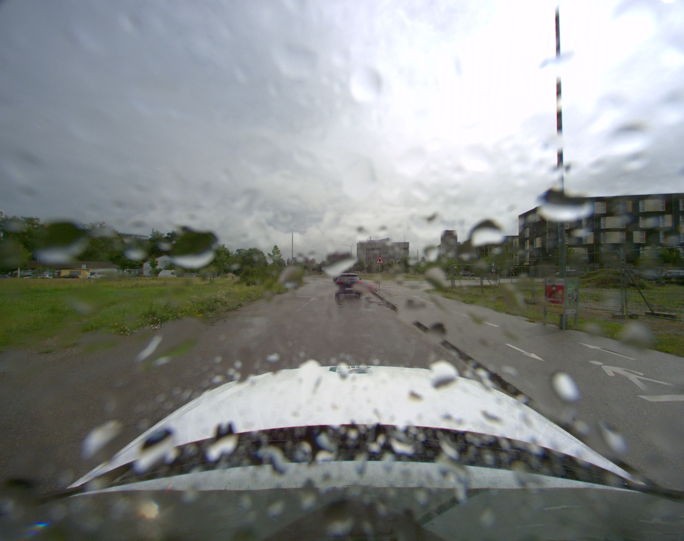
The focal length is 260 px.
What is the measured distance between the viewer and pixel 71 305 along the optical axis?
32.4ft

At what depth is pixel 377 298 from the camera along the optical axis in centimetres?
1567

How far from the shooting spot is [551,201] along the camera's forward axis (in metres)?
54.4

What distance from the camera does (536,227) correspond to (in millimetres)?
60465

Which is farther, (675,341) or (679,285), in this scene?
(679,285)

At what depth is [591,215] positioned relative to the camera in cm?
5138

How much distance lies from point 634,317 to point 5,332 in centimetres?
1634

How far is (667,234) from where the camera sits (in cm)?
4898

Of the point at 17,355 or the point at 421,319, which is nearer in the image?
the point at 17,355

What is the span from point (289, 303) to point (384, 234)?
11.1 m

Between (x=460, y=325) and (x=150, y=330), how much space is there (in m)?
8.40

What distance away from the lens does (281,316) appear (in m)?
9.22

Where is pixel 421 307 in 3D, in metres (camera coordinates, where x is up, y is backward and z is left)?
(-1.53, -10.43, -3.05)

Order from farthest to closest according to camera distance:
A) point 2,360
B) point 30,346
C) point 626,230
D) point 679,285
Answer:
point 626,230 → point 679,285 → point 30,346 → point 2,360

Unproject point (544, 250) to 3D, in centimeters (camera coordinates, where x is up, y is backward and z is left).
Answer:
(407, -5678, -4396)

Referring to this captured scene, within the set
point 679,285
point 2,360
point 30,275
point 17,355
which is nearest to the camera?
point 2,360

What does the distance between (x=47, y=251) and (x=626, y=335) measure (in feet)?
407

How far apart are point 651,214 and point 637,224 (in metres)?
2.99

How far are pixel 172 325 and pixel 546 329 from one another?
33.7ft

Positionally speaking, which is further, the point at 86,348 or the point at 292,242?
the point at 292,242

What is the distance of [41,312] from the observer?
8.91 m

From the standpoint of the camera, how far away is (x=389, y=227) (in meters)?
20.9

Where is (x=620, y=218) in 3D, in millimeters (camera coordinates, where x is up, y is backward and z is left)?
(9811, -50414, -53829)
